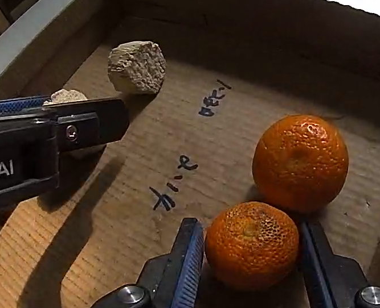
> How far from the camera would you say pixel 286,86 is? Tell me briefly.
Depth: 16.2 cm.
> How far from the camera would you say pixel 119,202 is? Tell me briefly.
Depth: 15.4 cm.
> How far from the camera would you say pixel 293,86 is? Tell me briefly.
Depth: 16.1 cm.
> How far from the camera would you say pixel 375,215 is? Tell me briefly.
Depth: 12.4 cm.
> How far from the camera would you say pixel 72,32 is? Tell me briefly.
Depth: 19.9 cm.
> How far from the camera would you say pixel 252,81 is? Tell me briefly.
Depth: 16.8 cm.
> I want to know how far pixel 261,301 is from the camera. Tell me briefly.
Close to 12.0 cm.
